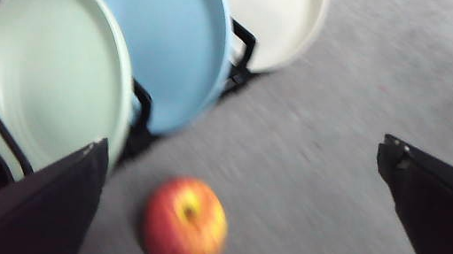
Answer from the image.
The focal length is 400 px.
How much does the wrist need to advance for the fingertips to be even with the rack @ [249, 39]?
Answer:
0.367 m
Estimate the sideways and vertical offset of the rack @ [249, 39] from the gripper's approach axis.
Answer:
0.005 m right, 0.069 m down
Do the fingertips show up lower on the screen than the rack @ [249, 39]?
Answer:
yes
